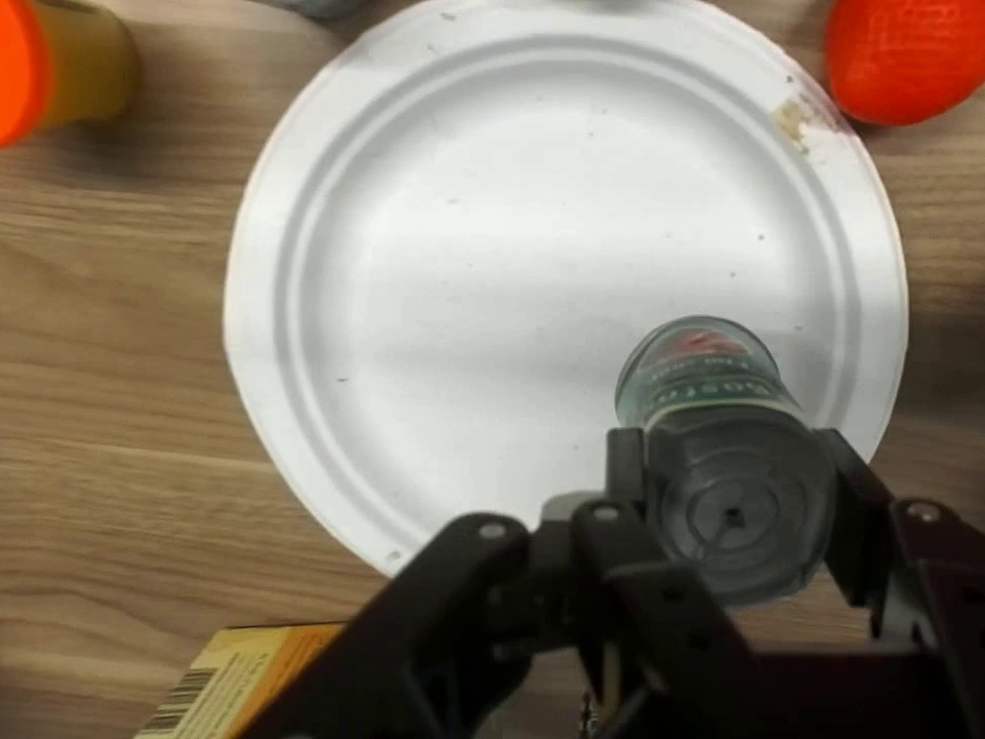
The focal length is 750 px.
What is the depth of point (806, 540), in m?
0.15
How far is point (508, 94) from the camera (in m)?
0.23
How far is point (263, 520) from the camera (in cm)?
30.0
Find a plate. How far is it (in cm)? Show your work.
Location: (503, 246)
Edge pixels: (223, 333), (877, 172)
Span in pixels = √((877 - 223)² + (333 - 172)²) = 674 px
Real span ≈ 21.3 cm
Distance from the camera = focal length × real span / span in pixels = 750 × 21.3 / 674 = 23.7 cm
